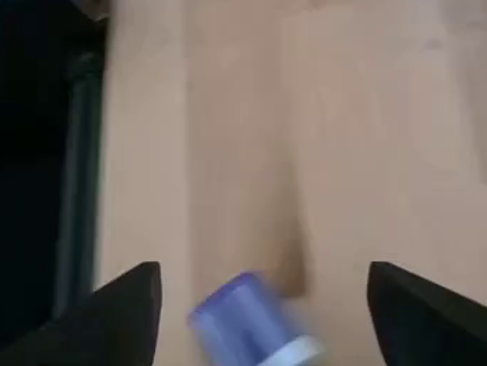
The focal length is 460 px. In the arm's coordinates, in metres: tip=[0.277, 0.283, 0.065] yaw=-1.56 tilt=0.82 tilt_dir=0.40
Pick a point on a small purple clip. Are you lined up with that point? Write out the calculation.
Small purple clip: pixel (250, 337)
Where the gripper would land if lowered vertically: (322, 318)
Offset right in the picture ≈ -0.019 m
Offset up in the picture ≈ -0.009 m
Picture right, in the arm's axes = (cos(yaw), sin(yaw)) = (cos(-1.56), sin(-1.56)) = (0.011, -1.000)
Picture up, in the arm's axes = (-sin(yaw), cos(yaw)) = (1.000, 0.011)
Move = offset right · picture right + offset up · picture up = -0.019 · (0.011, -1.000) + (-0.009) · (1.000, 0.011) = (-0.009, 0.019) m
Goal = tip + move = (0.277, 0.283) + (-0.009, 0.019) = (0.268, 0.302) m
Length of the move = √((-0.009)² + 0.019²) = 0.021 m
Lined up (within 0.02 m)? 0.021 ≥ 0.02, so no
